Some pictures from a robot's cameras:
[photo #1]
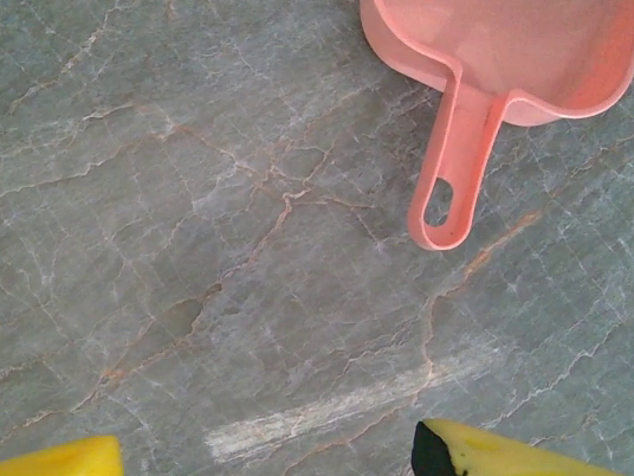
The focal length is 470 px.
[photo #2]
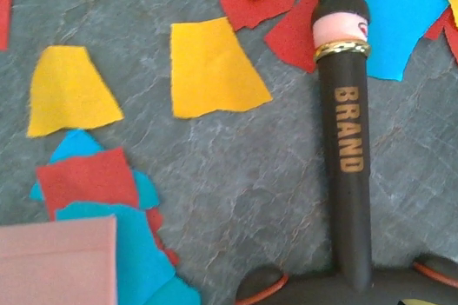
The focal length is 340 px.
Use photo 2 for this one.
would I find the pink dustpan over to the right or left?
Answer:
left
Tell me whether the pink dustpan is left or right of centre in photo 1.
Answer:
right
